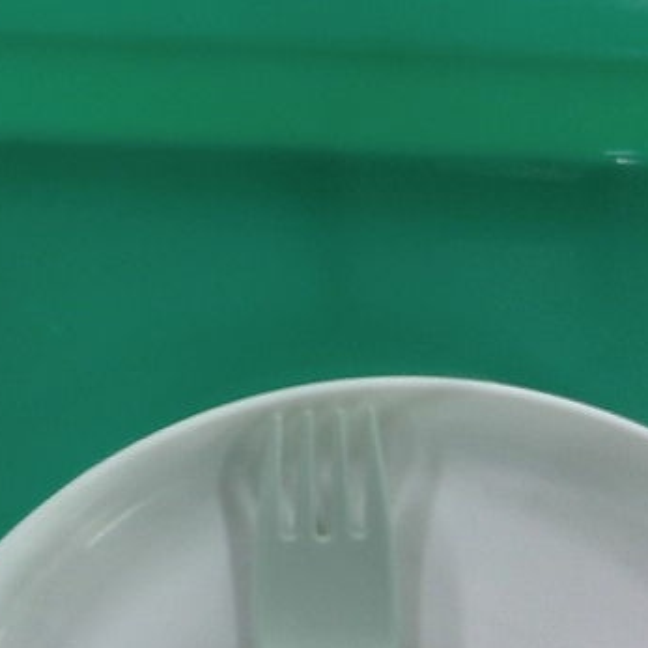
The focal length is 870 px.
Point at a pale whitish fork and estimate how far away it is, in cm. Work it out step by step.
Position in the image: (325, 605)
Opposite edges: (253, 579), (393, 575)
Size in the image = √((393 − 253)² + (579 − 575)²) = 140 px
Actual size ≈ 2.4 cm
Depth = focal length × actual size ÷ size in the image = 870 × 2.4 ÷ 140 = 14.9 cm
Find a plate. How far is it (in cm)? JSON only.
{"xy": [604, 591], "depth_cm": 15.3}
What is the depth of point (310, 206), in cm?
16.3
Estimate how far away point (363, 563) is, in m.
0.151
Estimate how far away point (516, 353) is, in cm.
16.1
